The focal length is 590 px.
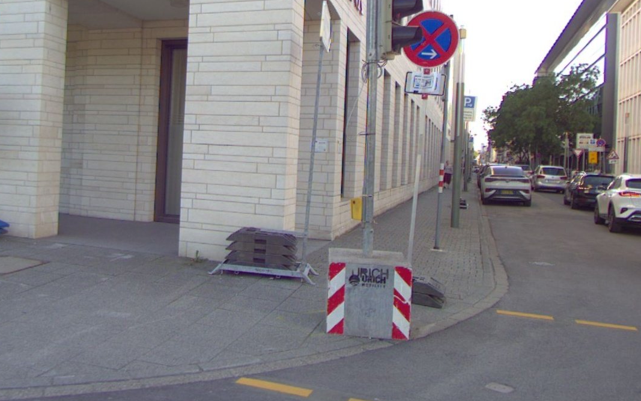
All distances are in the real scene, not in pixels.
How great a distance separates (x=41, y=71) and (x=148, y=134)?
115 inches

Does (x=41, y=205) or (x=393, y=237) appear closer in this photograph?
(x=41, y=205)

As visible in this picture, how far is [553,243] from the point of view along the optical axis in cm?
1243

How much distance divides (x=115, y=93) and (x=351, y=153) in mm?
4808

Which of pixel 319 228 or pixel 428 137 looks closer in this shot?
pixel 319 228

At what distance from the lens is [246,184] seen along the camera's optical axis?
24.6ft

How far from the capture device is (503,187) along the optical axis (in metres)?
25.5

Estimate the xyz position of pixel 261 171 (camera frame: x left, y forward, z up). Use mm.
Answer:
(746, 7420, 353)

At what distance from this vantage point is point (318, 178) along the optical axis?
1017 centimetres

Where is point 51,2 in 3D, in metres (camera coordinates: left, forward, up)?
(4.05, 8.27, 2.86)

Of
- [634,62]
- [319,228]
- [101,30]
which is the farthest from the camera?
[634,62]

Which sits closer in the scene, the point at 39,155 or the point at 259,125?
the point at 259,125

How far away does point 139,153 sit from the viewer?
11002mm

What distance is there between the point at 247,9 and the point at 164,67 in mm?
4372

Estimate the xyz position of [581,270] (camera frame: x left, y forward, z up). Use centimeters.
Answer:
(-371, 941, -94)

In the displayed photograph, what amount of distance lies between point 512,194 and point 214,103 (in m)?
20.1

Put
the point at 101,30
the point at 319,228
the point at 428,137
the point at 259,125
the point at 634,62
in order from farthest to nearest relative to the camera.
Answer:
1. the point at 634,62
2. the point at 428,137
3. the point at 101,30
4. the point at 319,228
5. the point at 259,125

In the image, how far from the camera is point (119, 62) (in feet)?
35.8

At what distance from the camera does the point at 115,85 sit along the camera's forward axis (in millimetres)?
10975

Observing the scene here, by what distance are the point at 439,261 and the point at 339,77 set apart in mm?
3565

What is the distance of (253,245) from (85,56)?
6456 mm

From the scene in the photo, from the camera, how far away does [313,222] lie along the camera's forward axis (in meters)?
10.2

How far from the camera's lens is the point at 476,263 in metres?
8.83
